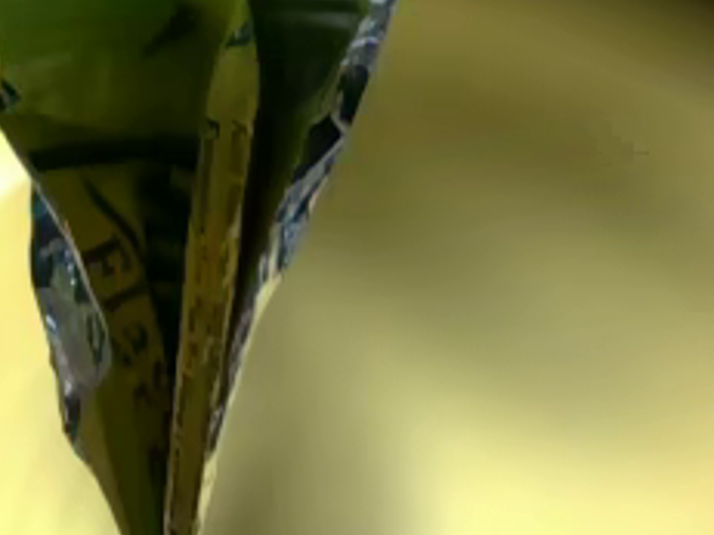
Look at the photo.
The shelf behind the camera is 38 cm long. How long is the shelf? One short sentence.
The shelf is 38 cm long.

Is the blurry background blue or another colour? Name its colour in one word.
Yellow

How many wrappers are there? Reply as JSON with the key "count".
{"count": 1}

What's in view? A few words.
Shiny foil-edged wrapper, blurry background

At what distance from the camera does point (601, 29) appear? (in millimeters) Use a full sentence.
The camera sees point (601, 29) at a depth of 148 millimeters.

